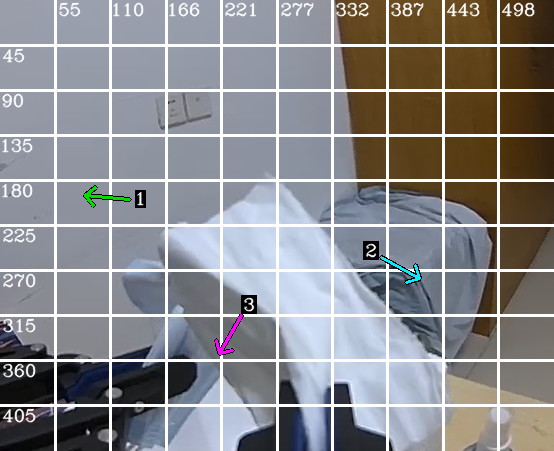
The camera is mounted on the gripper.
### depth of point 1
About 100.2 centimeters from the camera.

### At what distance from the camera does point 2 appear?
119.9 centimeters or so.

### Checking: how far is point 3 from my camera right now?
It's roughly 13.8 centimeters from the lens.

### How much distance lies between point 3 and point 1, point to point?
Somewhere around 97.9 centimeters.

